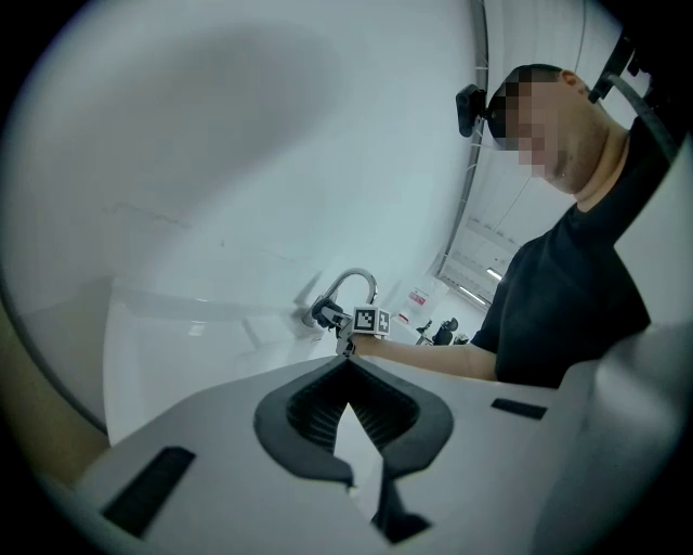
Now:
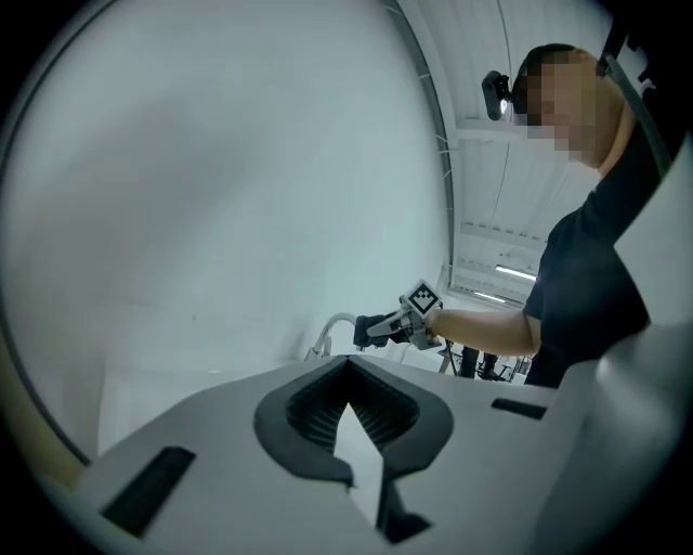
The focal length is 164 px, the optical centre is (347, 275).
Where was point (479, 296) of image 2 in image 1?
[462, 291]
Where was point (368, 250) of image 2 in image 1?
[386, 218]
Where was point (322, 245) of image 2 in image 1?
[352, 201]
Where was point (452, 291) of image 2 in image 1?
[439, 279]
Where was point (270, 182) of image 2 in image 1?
[325, 127]
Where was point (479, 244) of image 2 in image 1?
[478, 243]
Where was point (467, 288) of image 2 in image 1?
[453, 281]
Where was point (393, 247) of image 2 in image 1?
[406, 221]
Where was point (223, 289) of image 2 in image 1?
[258, 221]
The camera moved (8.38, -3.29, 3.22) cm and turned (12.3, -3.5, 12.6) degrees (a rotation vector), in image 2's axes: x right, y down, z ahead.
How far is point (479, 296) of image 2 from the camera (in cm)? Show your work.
Same point in image 1: (462, 291)
Lens distortion: too large to triangulate
Depth ≈ 524.8 cm
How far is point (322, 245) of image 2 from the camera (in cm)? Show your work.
Same point in image 1: (352, 201)
Lens distortion: small
Without the rotation = (352, 201) rotated by (-12.3, 3.5, -12.6) degrees = (350, 239)
Shift in x = 350 − 322 = 28 px
Pixels from centre = 350 − 347 = 3 px
Depth = (focal length × move right − pixels from centre × move ahead) / shift = (164 × 8.38 − 3 × 3.22) / 28 = (1374.32 − 9.66) / 28 = 1364.66 / 28 = 48.7 cm
